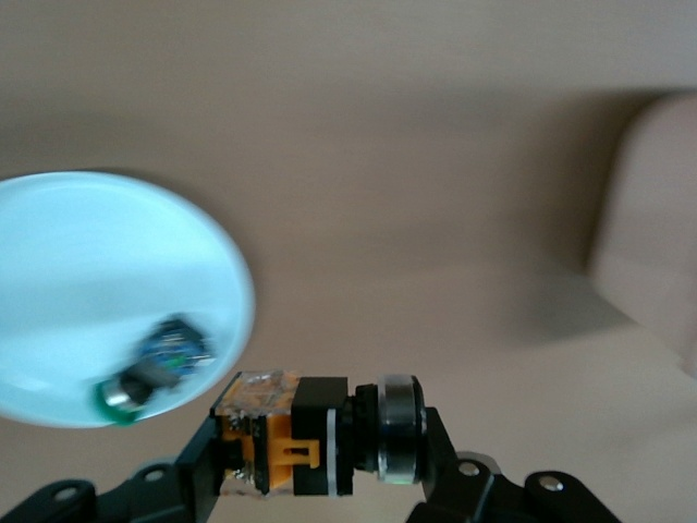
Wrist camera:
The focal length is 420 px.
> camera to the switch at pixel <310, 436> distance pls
126 mm
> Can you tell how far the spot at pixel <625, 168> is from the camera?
357 mm
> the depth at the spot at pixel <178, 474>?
113 mm
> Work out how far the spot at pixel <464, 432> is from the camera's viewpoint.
478 mm
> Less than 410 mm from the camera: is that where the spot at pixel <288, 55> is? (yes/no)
yes
